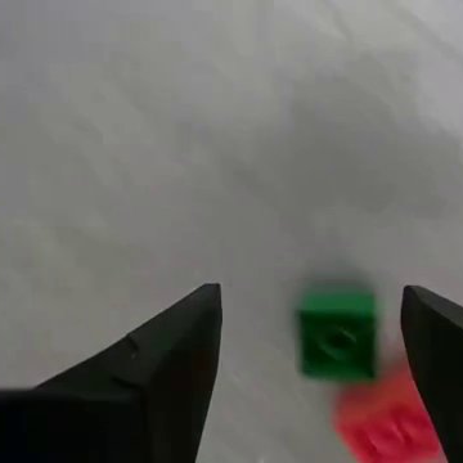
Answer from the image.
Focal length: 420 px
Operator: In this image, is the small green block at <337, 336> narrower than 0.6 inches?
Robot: no
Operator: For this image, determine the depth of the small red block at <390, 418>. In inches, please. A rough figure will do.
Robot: Its depth is about 7 inches.
